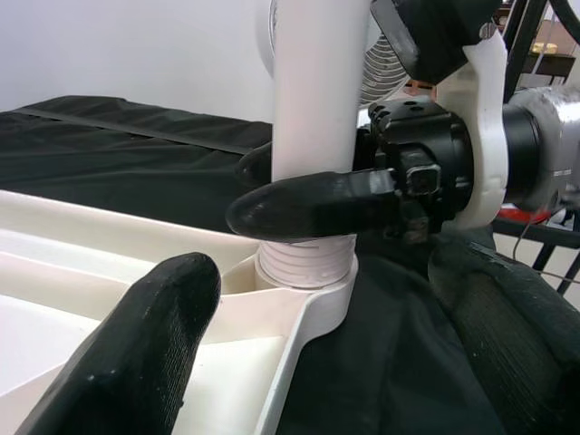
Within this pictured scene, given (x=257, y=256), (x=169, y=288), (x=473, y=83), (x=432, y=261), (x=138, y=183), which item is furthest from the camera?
(x=138, y=183)

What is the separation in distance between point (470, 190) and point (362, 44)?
0.077m

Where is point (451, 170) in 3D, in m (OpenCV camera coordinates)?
(0.066, -0.019, 0.155)

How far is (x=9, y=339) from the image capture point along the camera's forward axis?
0.639 ft

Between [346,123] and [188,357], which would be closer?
[188,357]

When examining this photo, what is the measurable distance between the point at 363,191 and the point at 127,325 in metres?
0.109

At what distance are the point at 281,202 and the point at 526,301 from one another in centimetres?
9.9

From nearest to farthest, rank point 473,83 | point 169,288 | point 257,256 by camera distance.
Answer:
point 169,288 < point 473,83 < point 257,256

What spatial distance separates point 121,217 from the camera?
240 mm

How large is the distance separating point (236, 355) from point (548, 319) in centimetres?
15.6

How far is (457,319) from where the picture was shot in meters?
0.088

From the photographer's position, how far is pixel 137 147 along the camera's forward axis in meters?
0.398

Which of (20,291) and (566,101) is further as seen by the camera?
(20,291)

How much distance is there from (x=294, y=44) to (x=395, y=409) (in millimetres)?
177

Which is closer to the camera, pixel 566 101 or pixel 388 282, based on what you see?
pixel 566 101

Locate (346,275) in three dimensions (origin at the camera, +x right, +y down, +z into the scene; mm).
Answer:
(29, 33, 205)

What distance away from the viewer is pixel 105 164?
363 millimetres

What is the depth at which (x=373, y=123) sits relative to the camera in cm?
17.7

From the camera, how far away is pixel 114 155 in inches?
15.01

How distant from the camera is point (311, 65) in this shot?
149 millimetres

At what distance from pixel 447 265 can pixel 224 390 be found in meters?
0.130

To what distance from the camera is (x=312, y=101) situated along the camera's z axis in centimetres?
15.4

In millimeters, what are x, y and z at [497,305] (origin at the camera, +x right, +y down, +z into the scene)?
(39, 17, 71)
